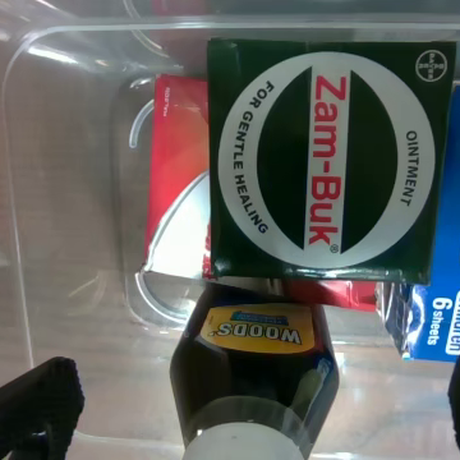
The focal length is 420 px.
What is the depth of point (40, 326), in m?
0.193
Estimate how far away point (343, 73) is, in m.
0.101
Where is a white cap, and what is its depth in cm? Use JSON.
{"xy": [233, 441], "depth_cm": 9.3}
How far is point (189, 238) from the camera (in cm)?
13.9
